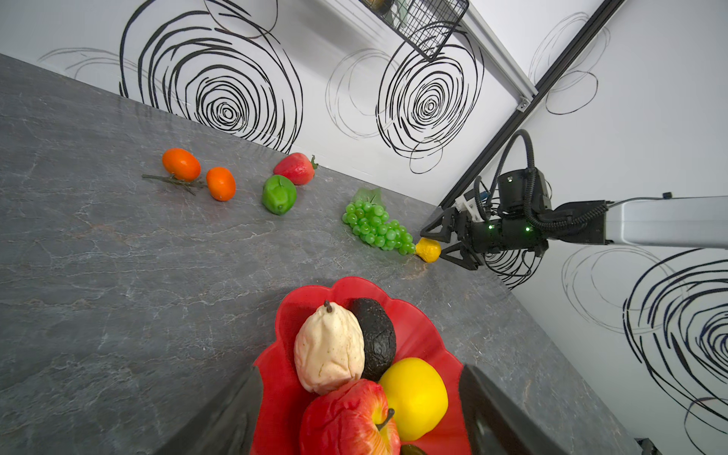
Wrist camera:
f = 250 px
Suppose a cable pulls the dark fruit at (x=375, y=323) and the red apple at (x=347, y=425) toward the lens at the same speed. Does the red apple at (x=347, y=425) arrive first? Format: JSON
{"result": "yes"}
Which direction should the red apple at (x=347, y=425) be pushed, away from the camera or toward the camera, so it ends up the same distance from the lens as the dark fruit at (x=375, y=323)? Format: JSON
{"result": "away from the camera"}
